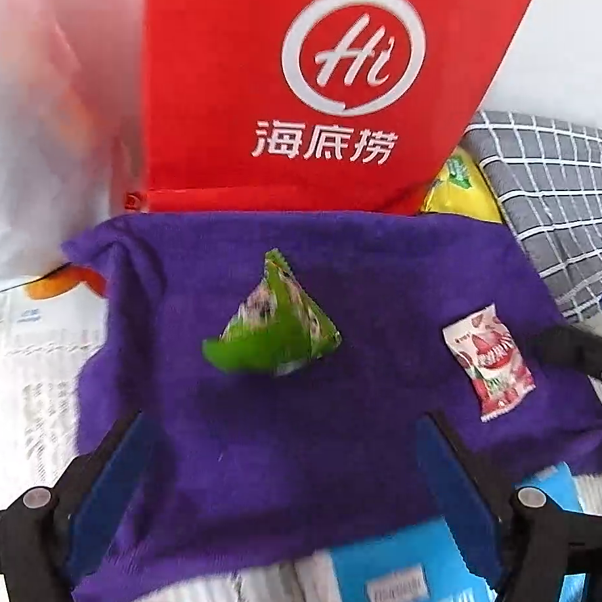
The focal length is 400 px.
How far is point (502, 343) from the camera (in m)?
0.27
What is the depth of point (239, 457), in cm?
20.7
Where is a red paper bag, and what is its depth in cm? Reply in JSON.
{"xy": [336, 7], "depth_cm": 16.0}
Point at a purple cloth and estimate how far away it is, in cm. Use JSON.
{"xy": [266, 470], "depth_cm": 20.5}
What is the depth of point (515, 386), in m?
0.26
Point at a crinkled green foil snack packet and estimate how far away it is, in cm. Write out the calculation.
Position in the image: (278, 330)
Edge pixels: (214, 365), (308, 295)
Size in the image = sqrt((308 - 214)^2 + (365 - 295)^2) = 117 px
True size: about 6.6 cm
Distance = focal length * true size / size in the image = 400 * 6.6 / 117 = 22.6 cm
